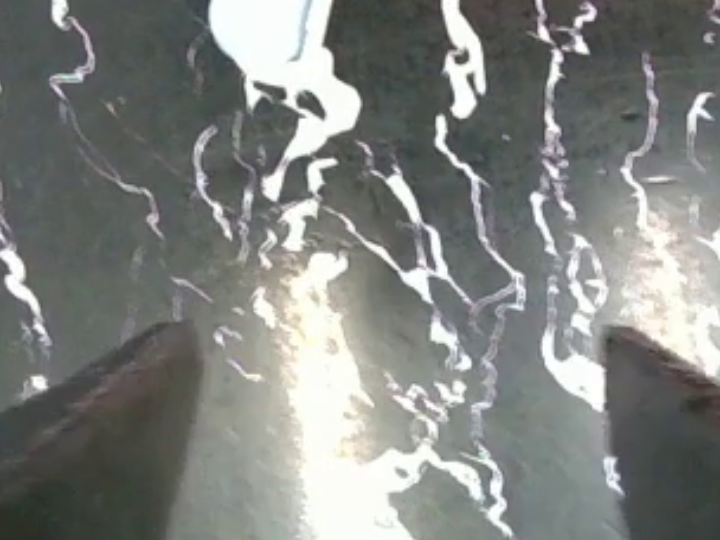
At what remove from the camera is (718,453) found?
9.0 cm

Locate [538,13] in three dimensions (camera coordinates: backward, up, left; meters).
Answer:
(-0.322, 0.092, -0.064)

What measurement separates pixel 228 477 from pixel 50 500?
26.3cm

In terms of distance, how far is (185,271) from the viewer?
341 mm

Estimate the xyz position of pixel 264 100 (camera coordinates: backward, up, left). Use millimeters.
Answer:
(-334, 61, 34)

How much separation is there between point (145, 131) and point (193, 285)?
59 millimetres

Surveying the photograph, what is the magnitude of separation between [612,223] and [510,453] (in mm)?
90

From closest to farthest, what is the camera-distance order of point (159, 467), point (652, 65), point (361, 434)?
point (159, 467)
point (652, 65)
point (361, 434)

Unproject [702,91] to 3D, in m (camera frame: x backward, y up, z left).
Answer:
(-0.318, 0.063, -0.121)

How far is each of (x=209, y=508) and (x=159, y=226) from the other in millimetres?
105

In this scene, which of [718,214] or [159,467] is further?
[718,214]

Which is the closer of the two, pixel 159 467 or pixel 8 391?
pixel 159 467

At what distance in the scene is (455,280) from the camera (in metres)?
0.33

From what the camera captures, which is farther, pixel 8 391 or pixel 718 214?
pixel 8 391

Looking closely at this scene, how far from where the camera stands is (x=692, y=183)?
32.1 cm

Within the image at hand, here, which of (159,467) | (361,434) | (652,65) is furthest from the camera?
(361,434)

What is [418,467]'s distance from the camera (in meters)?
0.34

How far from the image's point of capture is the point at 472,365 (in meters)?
0.33

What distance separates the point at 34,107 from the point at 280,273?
109 mm

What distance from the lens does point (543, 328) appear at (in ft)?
1.08

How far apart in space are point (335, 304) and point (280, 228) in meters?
0.03

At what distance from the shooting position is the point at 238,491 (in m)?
0.35

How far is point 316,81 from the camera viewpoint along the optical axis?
13.04 inches
